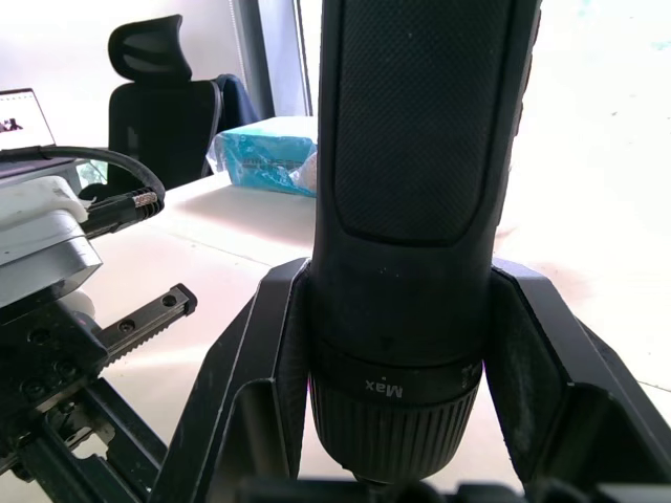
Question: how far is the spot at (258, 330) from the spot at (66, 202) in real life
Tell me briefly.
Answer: Somewhere around 3.2 in.

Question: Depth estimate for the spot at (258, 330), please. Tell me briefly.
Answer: Approximately 2.6 in.

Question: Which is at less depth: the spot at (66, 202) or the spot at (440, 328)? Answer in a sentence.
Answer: The spot at (440, 328) is the nearer one.

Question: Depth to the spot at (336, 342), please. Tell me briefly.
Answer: Roughly 3.1 in.

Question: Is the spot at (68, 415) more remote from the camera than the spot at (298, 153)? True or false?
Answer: false

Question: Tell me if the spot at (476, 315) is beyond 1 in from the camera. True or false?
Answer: true

